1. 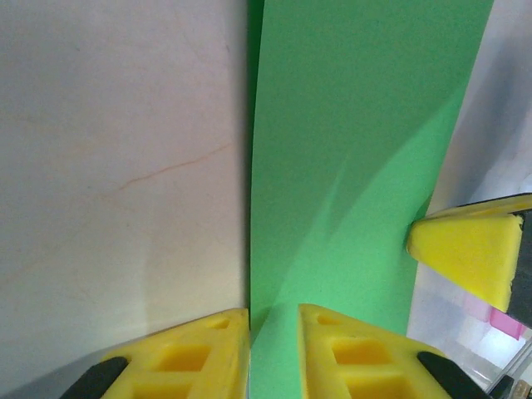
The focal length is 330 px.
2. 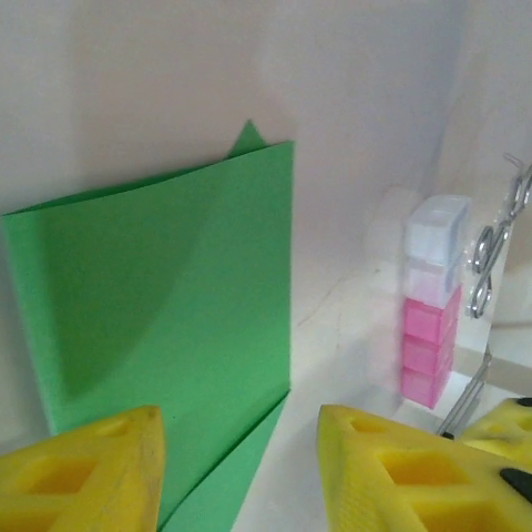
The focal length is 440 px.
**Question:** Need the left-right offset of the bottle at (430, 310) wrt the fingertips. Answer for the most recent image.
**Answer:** 114 millimeters right or so.

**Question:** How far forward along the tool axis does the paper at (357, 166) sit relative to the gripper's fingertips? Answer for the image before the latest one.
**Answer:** Looks like 29 millimeters.

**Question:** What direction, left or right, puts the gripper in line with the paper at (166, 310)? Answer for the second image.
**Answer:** Left, judging by the image.

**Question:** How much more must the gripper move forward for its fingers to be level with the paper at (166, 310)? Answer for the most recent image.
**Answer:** 29 millimeters in the pointing direction.

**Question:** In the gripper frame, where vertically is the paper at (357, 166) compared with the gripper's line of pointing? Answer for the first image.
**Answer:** About 36 millimeters up.

